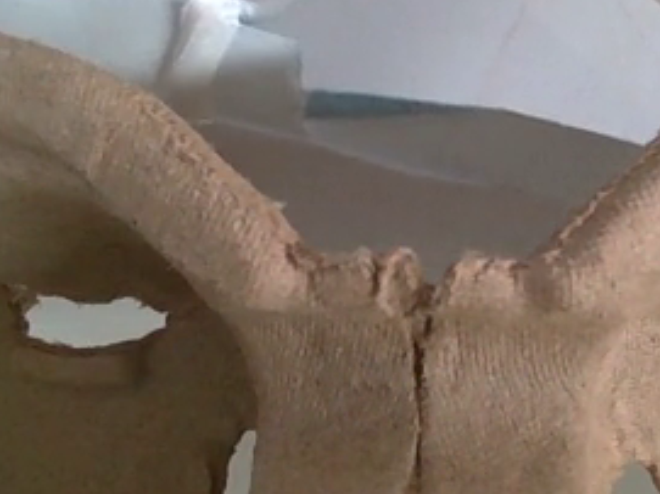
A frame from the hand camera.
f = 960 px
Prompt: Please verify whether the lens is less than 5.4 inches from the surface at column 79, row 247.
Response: yes

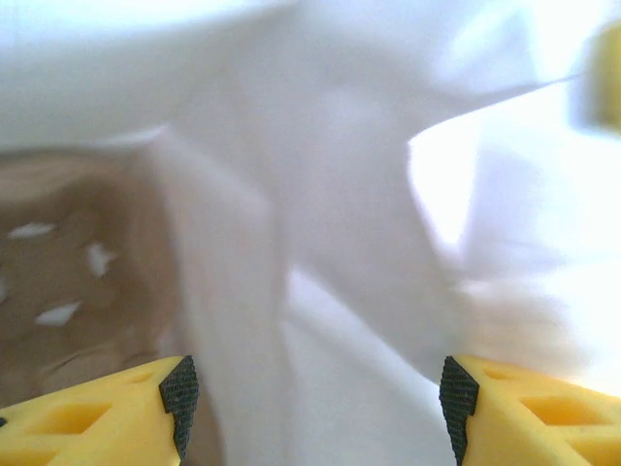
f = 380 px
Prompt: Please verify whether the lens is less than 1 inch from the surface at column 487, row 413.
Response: no

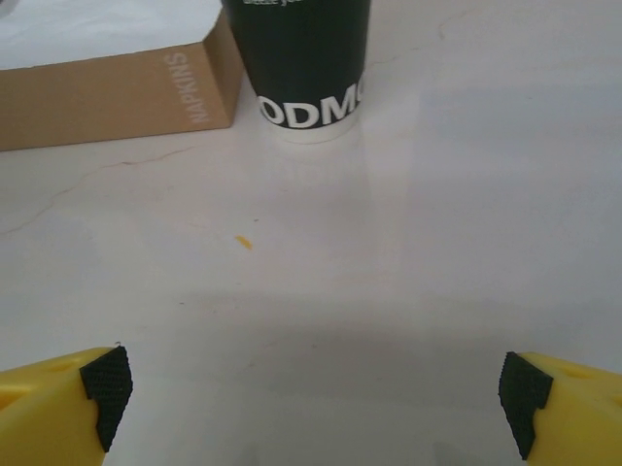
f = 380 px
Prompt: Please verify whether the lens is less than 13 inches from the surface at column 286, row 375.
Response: yes

